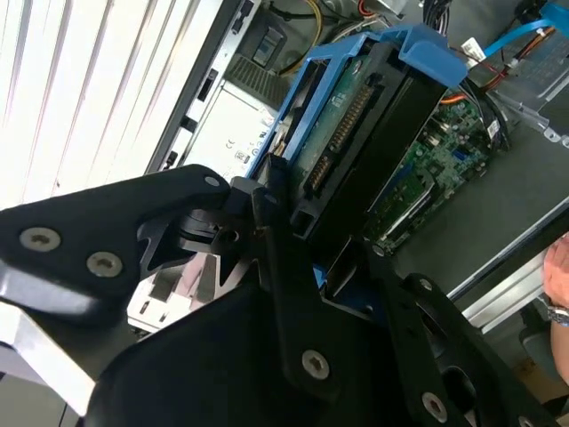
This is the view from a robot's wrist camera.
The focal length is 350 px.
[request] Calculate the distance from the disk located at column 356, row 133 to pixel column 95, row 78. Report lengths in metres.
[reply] 0.431
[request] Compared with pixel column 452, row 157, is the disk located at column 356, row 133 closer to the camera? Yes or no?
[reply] Yes
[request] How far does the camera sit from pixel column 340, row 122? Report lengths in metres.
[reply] 0.117
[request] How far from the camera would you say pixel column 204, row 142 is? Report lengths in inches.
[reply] 12.0
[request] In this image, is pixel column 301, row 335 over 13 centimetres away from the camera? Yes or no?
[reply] No
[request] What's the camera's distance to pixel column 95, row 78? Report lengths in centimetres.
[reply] 43.2
